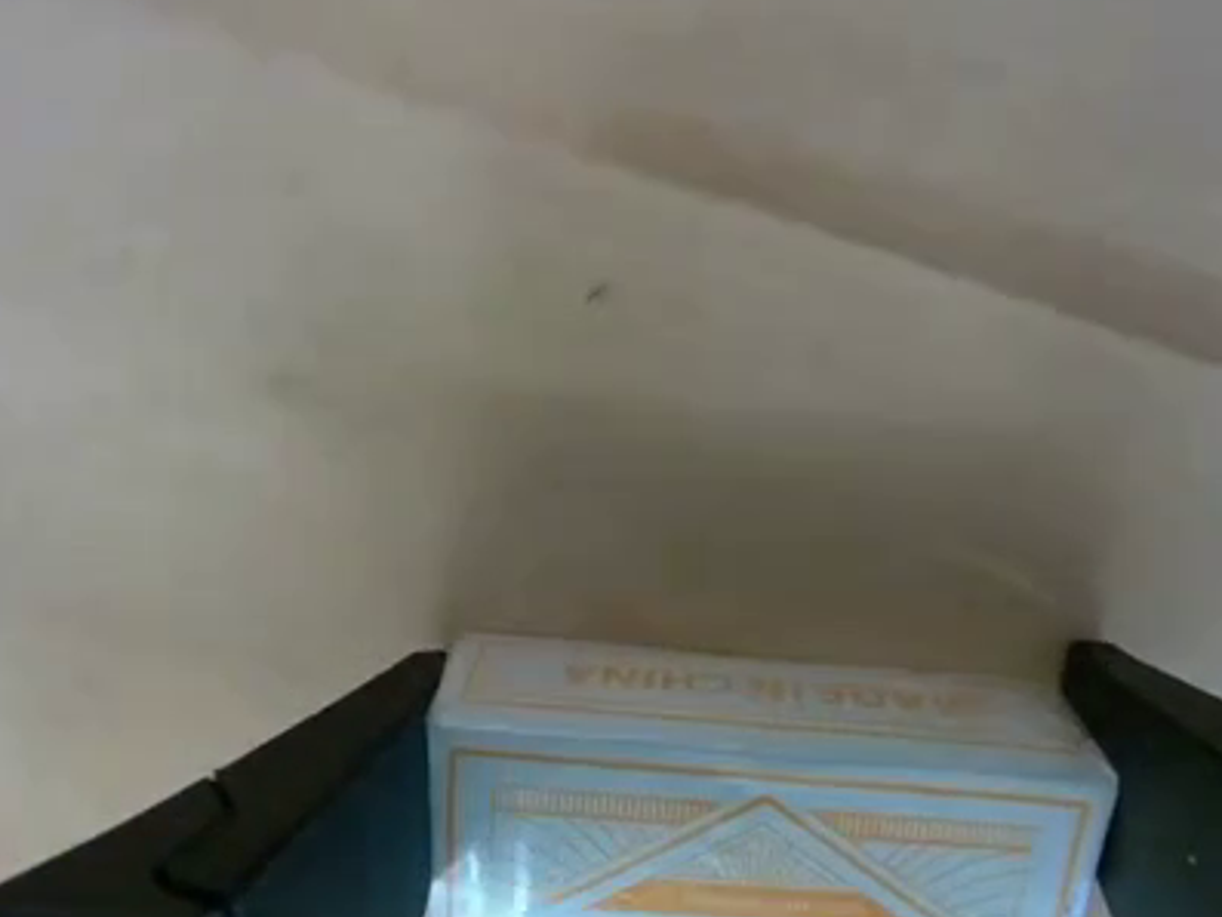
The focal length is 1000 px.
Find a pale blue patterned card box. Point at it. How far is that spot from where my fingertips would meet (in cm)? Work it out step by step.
Where the fingertips would meet: pixel (762, 687), depth ~ 11.0 cm
Pale blue patterned card box: pixel (767, 847), depth ~ 8.7 cm
Ahead = object depth - fingertip depth = 8.7 - 11.0 = -2.3 cm
Right of the fingertips ~ -0.2 cm
Down from the fingertips ~ 1.0 cm
Total distance = sqrt(ahead**2 + right**2 + down**2) = sqrt((-2.3)**2 + (-0.2)**2 + 1.0**2) = 2.5 cm
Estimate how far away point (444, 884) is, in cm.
8.9
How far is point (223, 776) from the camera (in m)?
0.07
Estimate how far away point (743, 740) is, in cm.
8.6
